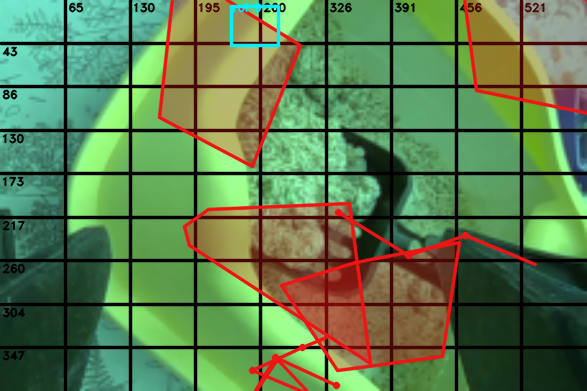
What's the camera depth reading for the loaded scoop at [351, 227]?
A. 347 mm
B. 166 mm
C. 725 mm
A
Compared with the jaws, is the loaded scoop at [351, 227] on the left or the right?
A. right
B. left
A
